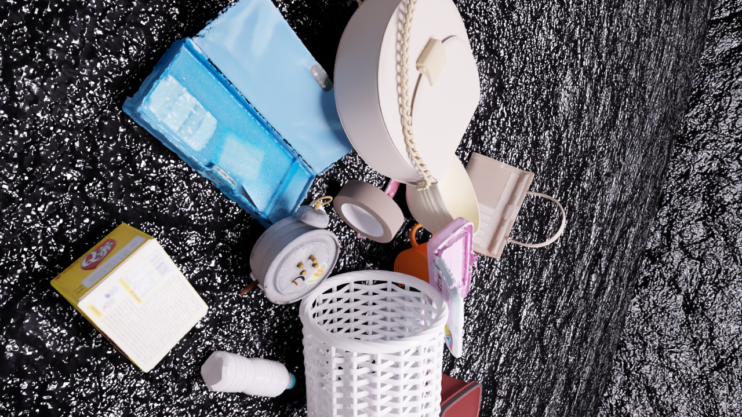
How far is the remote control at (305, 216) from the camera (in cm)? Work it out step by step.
Edges: (247, 285), (329, 217)
True size across the line of sight ≈ 13.4 cm
Size in the image = √((329 - 247)² + (285 - 217)²) = 107 px
Focal length ≈ 530 px
Distance = focal length × true size / size in the image = 530 × 13.4 / 107 = 66.4 cm
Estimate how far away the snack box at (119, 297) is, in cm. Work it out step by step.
Edges: (90, 248), (181, 339)
True size across the line of sight ≈ 11.9 cm
Size in the image = √((181 - 90)² + (339 - 248)²) = 129 px
Distance = focal length × true size / size in the image = 530 × 11.9 / 129 = 48.9 cm
